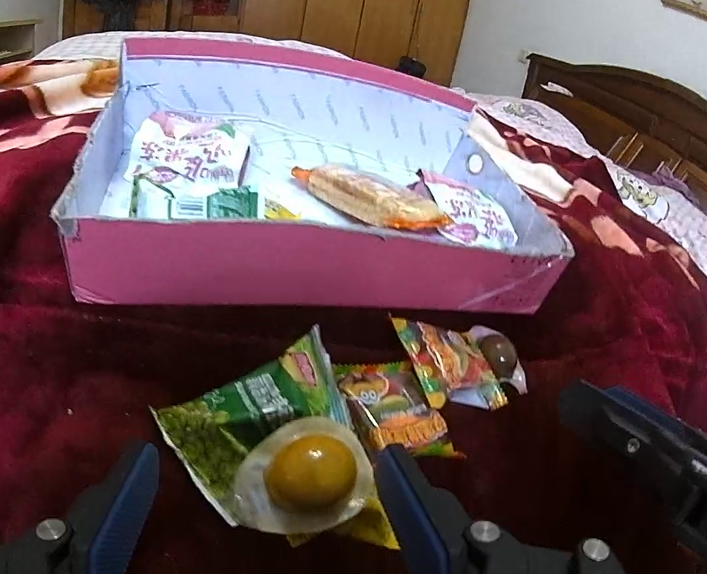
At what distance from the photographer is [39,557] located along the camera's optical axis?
0.045 meters

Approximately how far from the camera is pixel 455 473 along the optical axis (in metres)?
0.156

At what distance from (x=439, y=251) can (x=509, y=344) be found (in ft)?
0.256

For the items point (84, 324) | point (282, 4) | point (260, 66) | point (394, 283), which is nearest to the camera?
point (84, 324)

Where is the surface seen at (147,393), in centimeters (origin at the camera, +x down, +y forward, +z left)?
(4.1, 14.3, 8.1)

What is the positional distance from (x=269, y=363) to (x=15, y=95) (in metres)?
0.406

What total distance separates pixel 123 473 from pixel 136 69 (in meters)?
0.254

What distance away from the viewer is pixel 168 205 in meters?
0.161

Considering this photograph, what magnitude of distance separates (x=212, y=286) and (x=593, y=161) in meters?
0.935

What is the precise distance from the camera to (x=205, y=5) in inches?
91.98

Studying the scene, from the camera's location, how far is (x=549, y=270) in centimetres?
22.8

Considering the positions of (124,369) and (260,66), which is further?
(260,66)

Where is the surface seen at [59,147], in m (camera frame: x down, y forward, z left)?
(-0.106, 0.218, 0.195)

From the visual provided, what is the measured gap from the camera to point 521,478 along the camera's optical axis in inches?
6.39

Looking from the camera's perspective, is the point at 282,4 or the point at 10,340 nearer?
the point at 10,340

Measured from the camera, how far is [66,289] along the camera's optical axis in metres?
0.152

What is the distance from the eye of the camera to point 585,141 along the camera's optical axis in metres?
1.564

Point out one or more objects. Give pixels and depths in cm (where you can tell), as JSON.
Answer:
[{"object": "pink box", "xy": [301, 270], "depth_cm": 17.2}, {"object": "clear-wrapped yellow egg", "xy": [312, 474]}]
